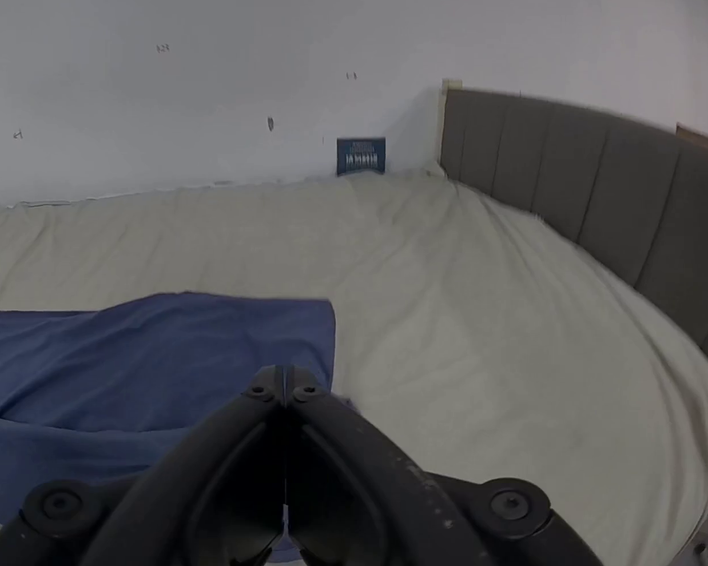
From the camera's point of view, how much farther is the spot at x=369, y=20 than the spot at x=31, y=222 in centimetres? 23cm
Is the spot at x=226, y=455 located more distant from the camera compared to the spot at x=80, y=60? No
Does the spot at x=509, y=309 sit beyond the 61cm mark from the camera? No
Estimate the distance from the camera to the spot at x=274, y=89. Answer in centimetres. 87cm
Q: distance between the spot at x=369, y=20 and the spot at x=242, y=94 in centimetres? 49cm
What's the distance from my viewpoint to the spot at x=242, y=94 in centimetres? 85cm
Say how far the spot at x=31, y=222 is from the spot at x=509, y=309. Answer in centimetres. 116cm
